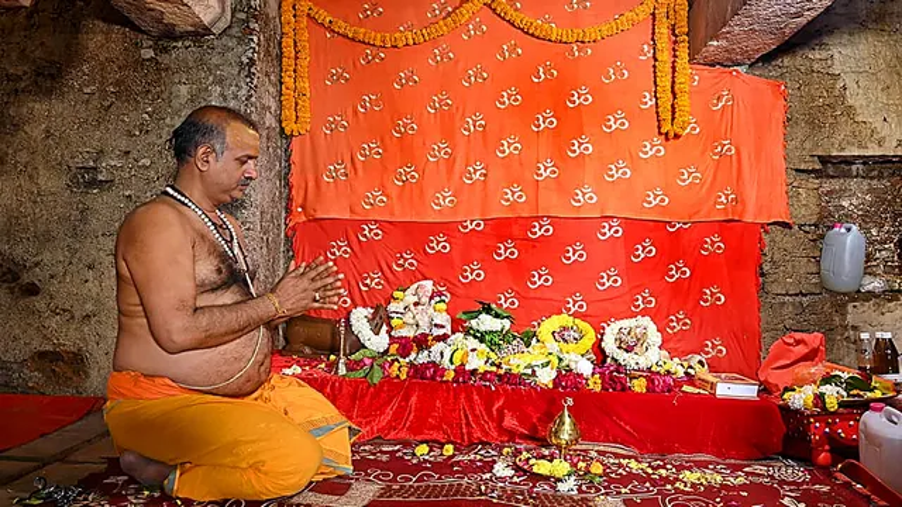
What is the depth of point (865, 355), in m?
4.832
